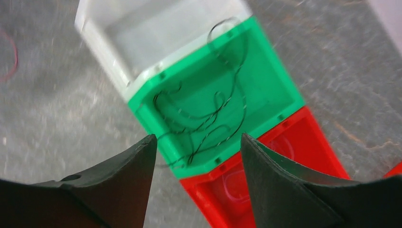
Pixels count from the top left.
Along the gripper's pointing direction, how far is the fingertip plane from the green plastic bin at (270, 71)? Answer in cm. 12.0 centimeters
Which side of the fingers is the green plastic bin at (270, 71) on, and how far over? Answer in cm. right: 8.9 centimeters
